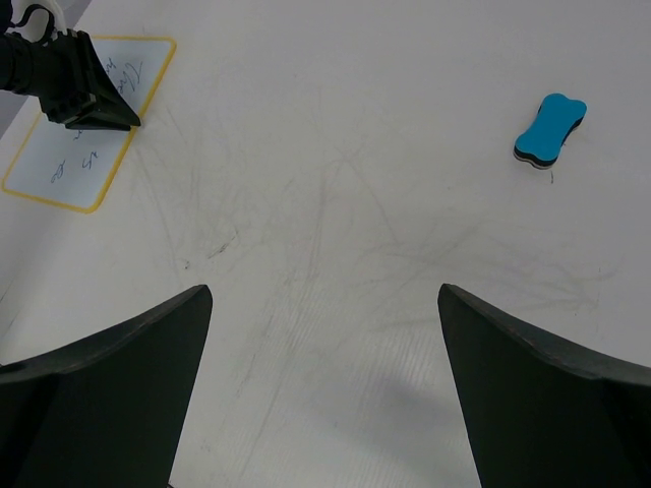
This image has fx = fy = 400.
teleop here, will the blue eraser at (548,128) fit between the pads at 50 mm open? Write 1 for yes and 0 for no.
1
Give the depth of the blue eraser at (548,128) relative to the camera.
376 mm.
